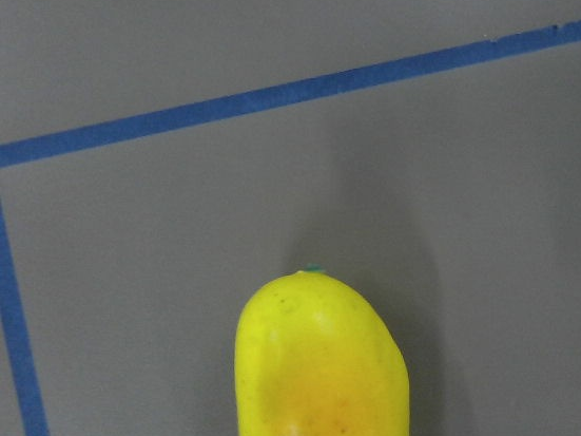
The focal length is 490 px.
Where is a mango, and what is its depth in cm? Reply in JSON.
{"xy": [322, 374], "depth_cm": 16.9}
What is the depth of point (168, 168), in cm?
22.1
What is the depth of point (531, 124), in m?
0.23
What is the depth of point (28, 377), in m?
0.22
